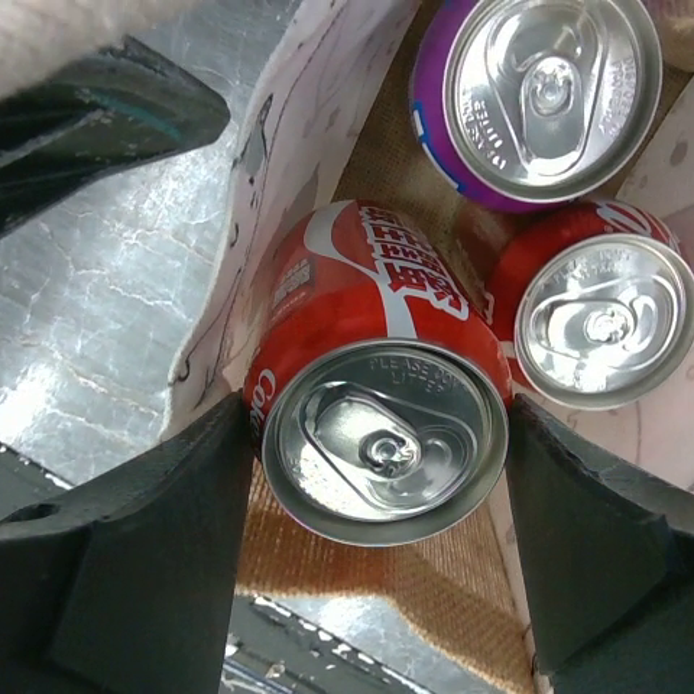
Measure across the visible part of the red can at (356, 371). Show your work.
True size ≈ 5.5 cm
Edge pixels: (258, 350), (505, 405)
Apparent size = √((505 - 258)² + (405 - 350)²) = 253 px
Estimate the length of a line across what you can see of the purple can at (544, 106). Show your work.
True size ≈ 6.2 cm
Edge pixels: (411, 106), (655, 106)
Apparent size = 655 - 411 = 244 px
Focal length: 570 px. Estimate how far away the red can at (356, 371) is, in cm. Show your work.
Depth = focal length · true size / apparent size = 570 · 5.5 / 253 = 12.4 cm
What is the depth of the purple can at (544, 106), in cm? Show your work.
Depth = focal length · true size / apparent size = 570 · 6.2 / 244 = 14.5 cm
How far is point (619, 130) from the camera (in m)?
0.144
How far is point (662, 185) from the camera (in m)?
0.214
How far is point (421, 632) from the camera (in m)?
0.148
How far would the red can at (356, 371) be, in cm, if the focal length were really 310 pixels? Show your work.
Depth = focal length · true size / apparent size = 310 · 5.5 / 253 = 6.7 cm
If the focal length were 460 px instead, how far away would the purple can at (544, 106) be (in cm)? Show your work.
Depth = focal length · true size / apparent size = 460 · 6.2 / 244 = 11.7 cm
